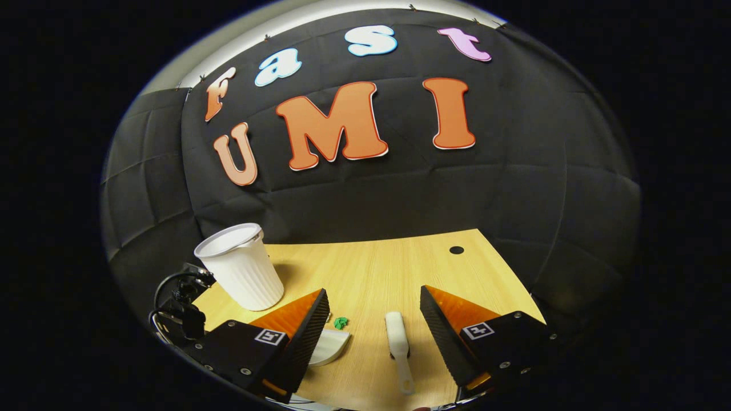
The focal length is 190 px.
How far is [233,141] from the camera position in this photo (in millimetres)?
515

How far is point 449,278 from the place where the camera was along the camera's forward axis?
1.364 feet

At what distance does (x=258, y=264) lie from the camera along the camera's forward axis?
364mm

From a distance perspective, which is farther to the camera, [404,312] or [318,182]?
[318,182]

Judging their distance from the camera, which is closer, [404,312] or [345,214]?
[404,312]

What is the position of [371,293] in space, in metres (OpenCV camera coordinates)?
(0.013, 0.237, 0.417)

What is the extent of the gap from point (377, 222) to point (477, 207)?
0.367 meters

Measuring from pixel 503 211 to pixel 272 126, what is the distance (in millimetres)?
908

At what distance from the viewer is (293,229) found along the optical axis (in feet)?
2.202

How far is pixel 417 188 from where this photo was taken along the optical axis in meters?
0.563

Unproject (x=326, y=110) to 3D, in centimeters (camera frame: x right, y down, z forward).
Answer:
(-12.1, -34.3, 46.9)

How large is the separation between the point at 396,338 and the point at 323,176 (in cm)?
53.2

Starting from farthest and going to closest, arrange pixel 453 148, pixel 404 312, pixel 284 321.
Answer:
pixel 453 148, pixel 404 312, pixel 284 321

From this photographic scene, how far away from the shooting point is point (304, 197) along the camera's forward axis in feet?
1.989

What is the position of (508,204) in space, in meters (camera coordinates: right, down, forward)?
(0.544, -0.026, 0.544)

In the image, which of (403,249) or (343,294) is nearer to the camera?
(343,294)

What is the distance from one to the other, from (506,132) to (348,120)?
1.767ft

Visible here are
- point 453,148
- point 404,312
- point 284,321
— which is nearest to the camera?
point 284,321

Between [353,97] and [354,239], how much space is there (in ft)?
1.800

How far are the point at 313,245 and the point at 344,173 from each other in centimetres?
34.5

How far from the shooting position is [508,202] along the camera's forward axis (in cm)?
54.1

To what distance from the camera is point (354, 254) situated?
59.8 centimetres

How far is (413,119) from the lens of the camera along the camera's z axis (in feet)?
1.538
